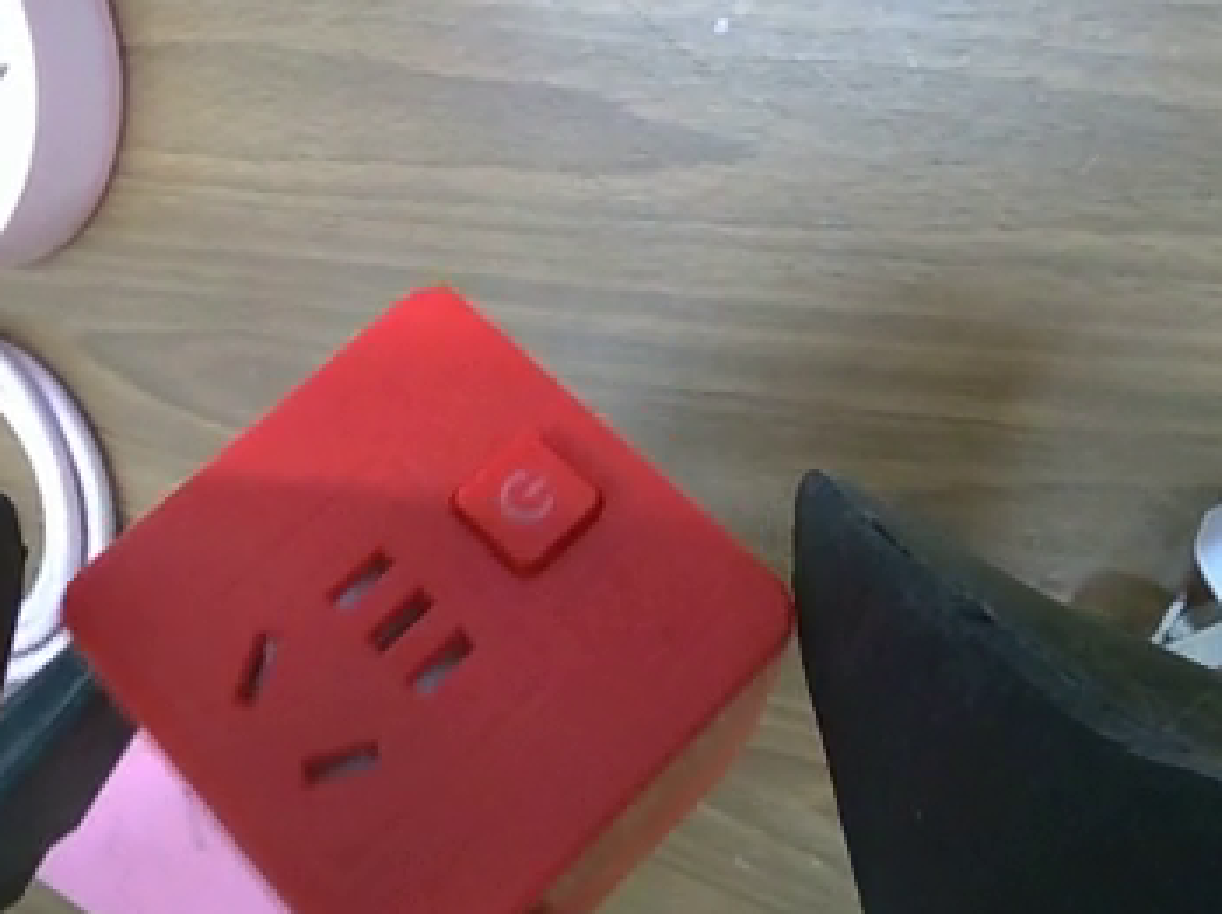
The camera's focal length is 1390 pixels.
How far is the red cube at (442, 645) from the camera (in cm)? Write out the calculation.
Actual size ≈ 5.7 cm
Edge pixels: (229, 839), (645, 463)
Apparent size = √((645 − 229)² + (839 − 463)²) = 561 px
Depth = focal length × actual size / apparent size = 1390 × 5.7 / 561 = 14.1 cm
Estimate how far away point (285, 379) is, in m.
0.334
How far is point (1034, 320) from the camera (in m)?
0.236
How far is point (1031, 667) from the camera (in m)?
0.091
